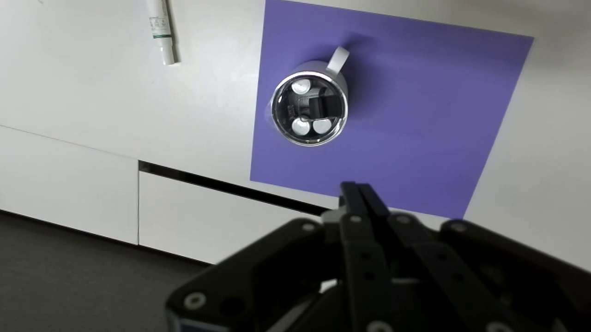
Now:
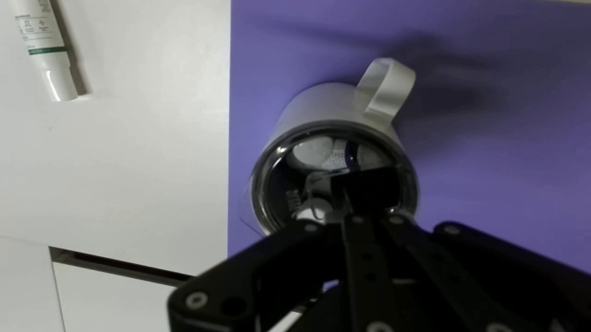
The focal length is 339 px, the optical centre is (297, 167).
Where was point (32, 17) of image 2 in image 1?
[159, 18]
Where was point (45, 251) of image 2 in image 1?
[135, 163]
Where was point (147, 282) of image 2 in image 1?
[197, 186]
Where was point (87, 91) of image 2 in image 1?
[178, 61]
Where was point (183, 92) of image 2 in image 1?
[233, 63]
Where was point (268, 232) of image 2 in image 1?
[278, 127]
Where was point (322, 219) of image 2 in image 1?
[304, 121]
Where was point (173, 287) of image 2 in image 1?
[214, 190]
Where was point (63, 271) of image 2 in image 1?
[144, 178]
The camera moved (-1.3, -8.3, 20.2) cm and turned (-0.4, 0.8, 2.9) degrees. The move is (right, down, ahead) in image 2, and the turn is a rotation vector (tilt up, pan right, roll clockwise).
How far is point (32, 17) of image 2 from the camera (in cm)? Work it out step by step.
Match in image 1: (159, 18)
Lens distortion: small
Corrected for the turn = (159, 18) rotated by (0.4, -0.8, -2.9) degrees = (146, 22)
Disparity in x = 146 − 32 = 114 px
Pixels from centre = 146 − 297 = -151 px
Depth = (focal length × move right − pixels from centre × move ahead) ÷ disparity = (339 × (-1.3) − (-151) × 20.2) ÷ 114 = (-440.7 − (-3050.2)) ÷ 114 = 2609.5 ÷ 114 = 22.9 cm
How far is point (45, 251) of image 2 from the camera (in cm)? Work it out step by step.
Match in image 1: (135, 163)
Lens distortion: small
Corrected for the turn = (135, 163) rotated by (0.4, -0.8, -2.9) degrees = (129, 169)
Disparity in x = 129 − 45 = 84 px
Pixels from centre = 129 − 297 = -168 px
Depth = (focal length × move right − pixels from centre × move ahead) ÷ disparity = (339 × (-1.3) − (-168) × 20.2) ÷ 84 = (-440.7 − (-3393.6)) ÷ 84 = 2952.9 ÷ 84 = 35.2 cm
